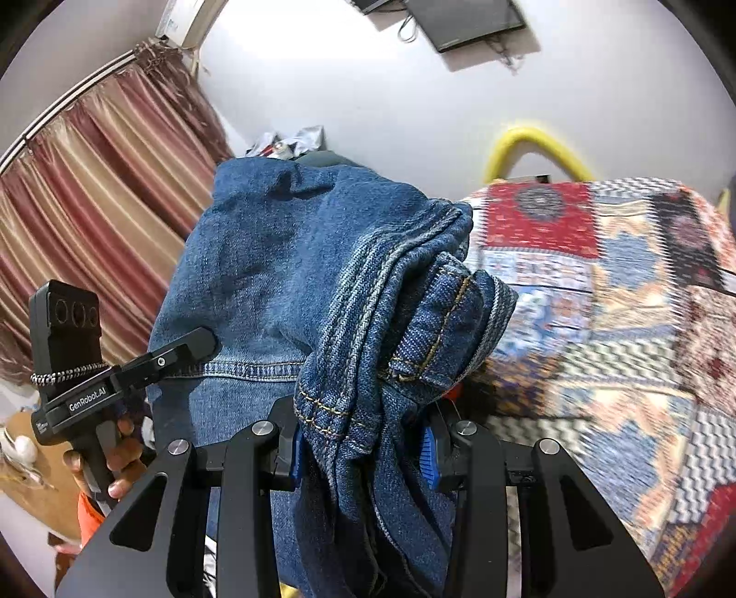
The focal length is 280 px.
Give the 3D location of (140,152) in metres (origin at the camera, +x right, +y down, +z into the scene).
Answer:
(-1.332, -0.923, 1.153)

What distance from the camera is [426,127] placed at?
3.705ft

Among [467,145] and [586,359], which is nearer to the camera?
[586,359]

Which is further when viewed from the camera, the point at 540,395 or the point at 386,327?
the point at 540,395

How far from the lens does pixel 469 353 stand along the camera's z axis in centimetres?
8.7

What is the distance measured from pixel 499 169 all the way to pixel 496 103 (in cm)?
32.4

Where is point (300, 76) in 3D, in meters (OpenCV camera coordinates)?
(-0.315, -1.219, 1.130)

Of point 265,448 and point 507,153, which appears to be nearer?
point 265,448

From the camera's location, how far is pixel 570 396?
27.9 centimetres

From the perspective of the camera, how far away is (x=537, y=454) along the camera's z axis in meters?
0.061

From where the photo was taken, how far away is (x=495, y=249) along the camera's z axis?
471 millimetres

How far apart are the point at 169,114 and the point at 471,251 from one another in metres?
2.014

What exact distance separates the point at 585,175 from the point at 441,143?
70.5 cm

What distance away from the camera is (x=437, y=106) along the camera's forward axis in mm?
1009

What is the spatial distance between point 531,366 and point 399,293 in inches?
14.97

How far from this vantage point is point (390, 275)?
0.082m

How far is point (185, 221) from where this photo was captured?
1.428 m
